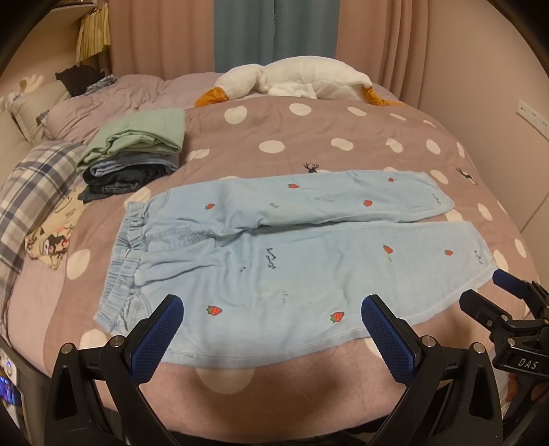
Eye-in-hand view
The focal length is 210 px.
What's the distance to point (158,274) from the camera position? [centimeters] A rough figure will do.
The depth is 25 cm.

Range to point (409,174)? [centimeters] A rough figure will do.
45 cm.

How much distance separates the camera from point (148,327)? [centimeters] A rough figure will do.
Its depth is about 7 cm.

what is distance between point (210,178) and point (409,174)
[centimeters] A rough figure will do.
48 cm

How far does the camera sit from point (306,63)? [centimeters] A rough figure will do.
It's 61 cm away.

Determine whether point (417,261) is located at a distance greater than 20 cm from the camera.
Yes.

